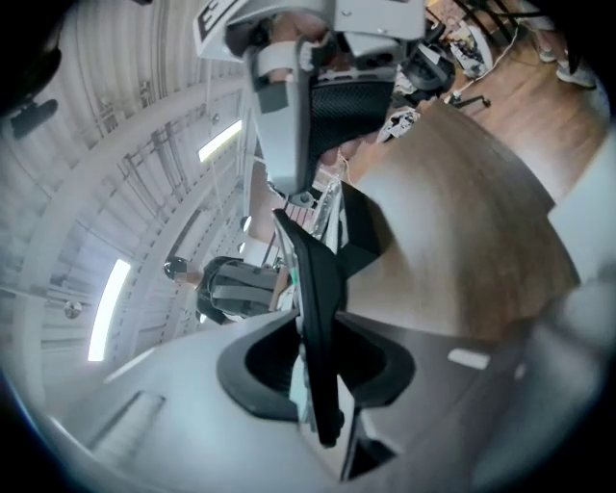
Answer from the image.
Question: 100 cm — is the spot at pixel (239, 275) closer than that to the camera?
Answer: yes

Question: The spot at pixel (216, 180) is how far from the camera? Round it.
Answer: about 265 cm

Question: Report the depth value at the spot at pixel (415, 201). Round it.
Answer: about 23 cm

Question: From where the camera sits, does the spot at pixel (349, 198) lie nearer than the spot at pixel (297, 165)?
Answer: no

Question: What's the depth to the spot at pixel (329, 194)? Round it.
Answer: about 45 cm

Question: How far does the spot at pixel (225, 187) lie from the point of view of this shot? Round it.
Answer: about 353 cm

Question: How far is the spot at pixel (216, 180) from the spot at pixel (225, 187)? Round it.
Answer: about 96 cm

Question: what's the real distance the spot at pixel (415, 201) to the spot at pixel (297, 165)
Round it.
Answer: about 25 cm

